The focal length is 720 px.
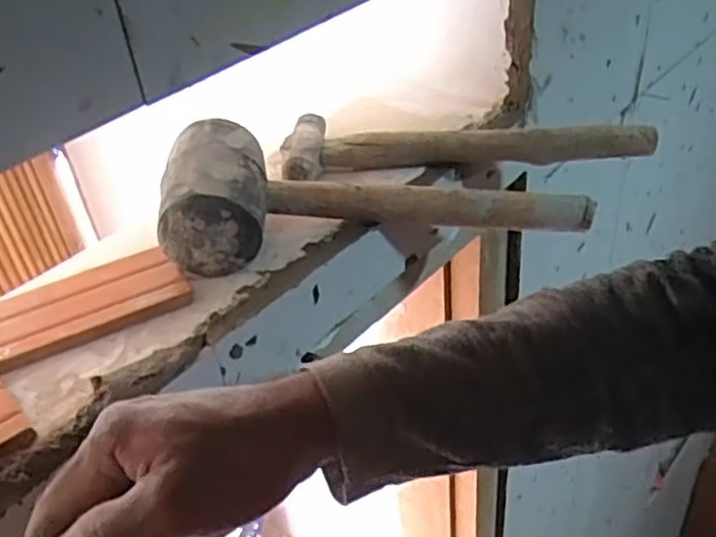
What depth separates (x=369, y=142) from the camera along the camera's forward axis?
1.809 ft

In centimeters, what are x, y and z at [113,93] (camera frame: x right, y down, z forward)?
(-10.6, -7.6, 31.0)

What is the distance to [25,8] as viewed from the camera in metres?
0.273

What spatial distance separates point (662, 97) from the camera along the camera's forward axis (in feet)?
2.873

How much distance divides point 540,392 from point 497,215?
203 millimetres

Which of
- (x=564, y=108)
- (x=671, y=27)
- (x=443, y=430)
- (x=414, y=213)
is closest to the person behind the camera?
(x=443, y=430)

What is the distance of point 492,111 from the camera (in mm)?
620

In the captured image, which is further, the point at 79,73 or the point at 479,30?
the point at 479,30

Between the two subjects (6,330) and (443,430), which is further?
(6,330)

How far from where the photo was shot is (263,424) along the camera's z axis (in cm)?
29.8

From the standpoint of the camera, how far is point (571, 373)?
0.328 meters

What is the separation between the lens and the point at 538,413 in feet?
1.088

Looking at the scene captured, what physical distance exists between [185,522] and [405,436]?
0.331ft

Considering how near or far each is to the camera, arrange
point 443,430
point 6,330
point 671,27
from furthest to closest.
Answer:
point 671,27
point 6,330
point 443,430

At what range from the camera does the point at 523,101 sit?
0.621m

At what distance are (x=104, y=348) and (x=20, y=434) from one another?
7.1 centimetres

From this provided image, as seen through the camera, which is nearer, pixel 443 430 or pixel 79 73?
pixel 79 73

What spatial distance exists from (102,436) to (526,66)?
0.453m

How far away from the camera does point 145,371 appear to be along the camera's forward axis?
39.3 centimetres

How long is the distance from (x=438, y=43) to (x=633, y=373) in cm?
39.1

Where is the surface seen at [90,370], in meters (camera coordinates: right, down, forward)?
(-0.154, 0.059, 0.414)

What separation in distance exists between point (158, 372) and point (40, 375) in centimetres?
7.6

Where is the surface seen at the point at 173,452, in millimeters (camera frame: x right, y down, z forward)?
(-72, 72, 280)
